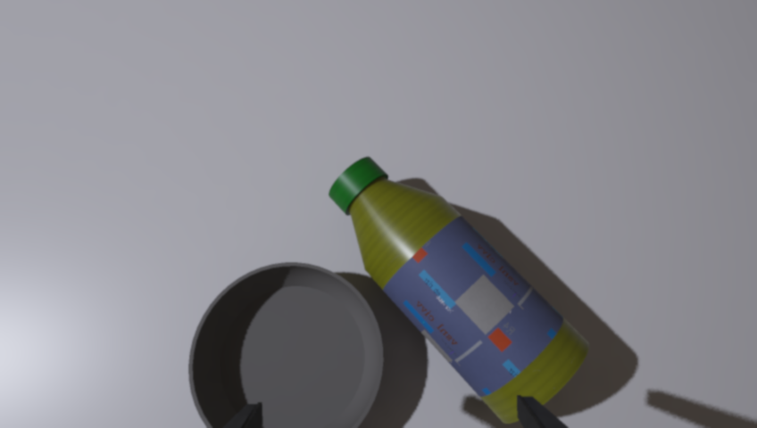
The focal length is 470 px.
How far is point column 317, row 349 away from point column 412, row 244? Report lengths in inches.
3.0 in
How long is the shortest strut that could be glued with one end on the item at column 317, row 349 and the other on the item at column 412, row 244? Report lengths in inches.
0.4 in
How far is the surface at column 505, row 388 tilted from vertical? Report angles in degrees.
44 degrees
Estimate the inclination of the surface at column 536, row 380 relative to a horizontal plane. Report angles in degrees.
18 degrees
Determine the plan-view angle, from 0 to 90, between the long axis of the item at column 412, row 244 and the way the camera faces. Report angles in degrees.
47 degrees
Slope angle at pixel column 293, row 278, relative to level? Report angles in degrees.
61 degrees
